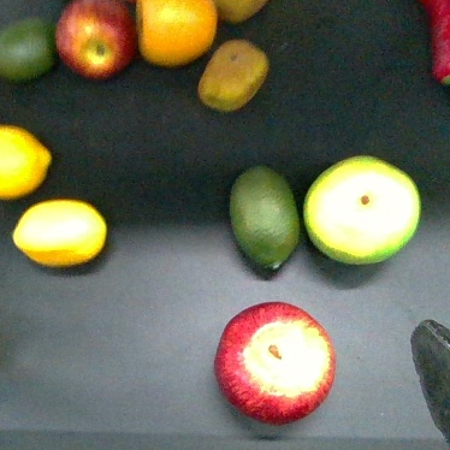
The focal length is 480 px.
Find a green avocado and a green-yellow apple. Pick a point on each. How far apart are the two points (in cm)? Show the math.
Green avocado: at (262, 215), depth ≈ 37.2 cm
Green-yellow apple: at (361, 208), depth ≈ 34.5 cm
Difference in the image plane ≈ 6.6 cm
Depth difference = 37.2 − 34.5 = 2.7 cm
Distance = √(difference in the image plane² + depth difference²) = √(6.6² + 2.7²) = 7.1 cm
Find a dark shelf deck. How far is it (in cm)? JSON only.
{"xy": [140, 332], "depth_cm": 39.4}
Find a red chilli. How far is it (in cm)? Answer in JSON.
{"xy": [434, 13], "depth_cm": 46.0}
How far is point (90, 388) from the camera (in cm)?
38.4
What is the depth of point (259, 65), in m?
0.444
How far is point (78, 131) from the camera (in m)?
0.484
